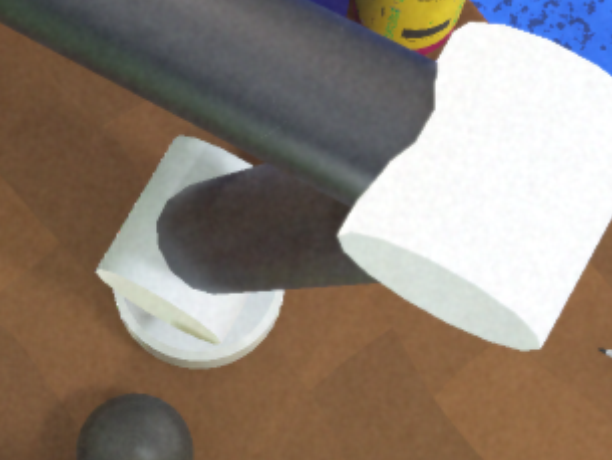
<question>closest to cam between pixel column 364, row 256 and pixel column 115, row 380?</question>
<answer>pixel column 364, row 256</answer>
<question>pixel column 261, row 352 vs pixel column 123, row 276, which is further away</question>
<answer>pixel column 261, row 352</answer>
<question>How far from the camera would you say pixel column 590, row 346 is? I need it in centimetres.</question>
<answer>99.6 cm</answer>
<question>Please report the distance between the lens and pixel column 133, row 230. I need it in centimetres.</question>
<answer>86.3 cm</answer>
<question>Check: pixel column 390, row 21 nearer than 50 cm to camera? True or false?</question>
<answer>false</answer>
<question>How long would a straight line from pixel column 364, row 256 to pixel column 261, row 352 be? I need it in centimetres.</question>
<answer>42.1 cm</answer>
